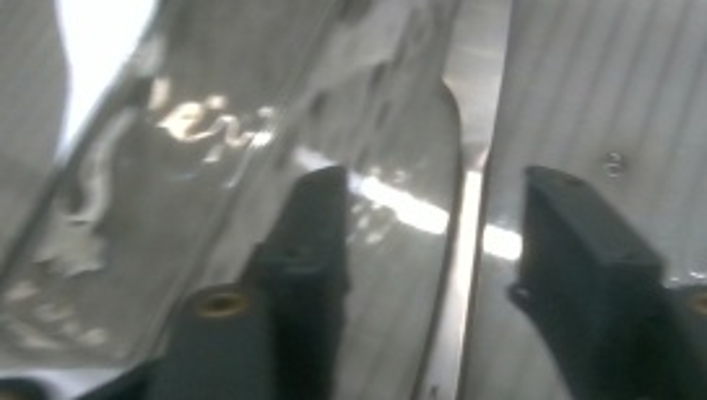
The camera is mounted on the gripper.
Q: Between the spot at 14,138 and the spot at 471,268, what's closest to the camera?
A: the spot at 471,268
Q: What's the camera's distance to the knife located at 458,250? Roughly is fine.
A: 182 millimeters
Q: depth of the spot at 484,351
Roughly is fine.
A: 173 millimeters
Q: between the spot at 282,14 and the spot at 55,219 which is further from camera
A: the spot at 282,14
